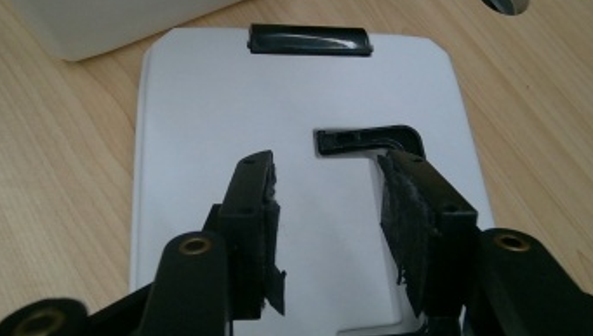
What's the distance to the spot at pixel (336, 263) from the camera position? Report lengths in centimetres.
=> About 17.3 centimetres
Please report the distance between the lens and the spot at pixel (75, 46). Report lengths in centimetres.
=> About 18.9 centimetres
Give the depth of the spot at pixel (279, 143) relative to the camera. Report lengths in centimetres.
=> About 18.6 centimetres
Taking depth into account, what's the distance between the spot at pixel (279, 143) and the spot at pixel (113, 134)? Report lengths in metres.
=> About 0.089 metres
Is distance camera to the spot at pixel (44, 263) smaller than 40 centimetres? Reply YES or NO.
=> YES
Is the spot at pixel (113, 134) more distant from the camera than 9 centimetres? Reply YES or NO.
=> YES
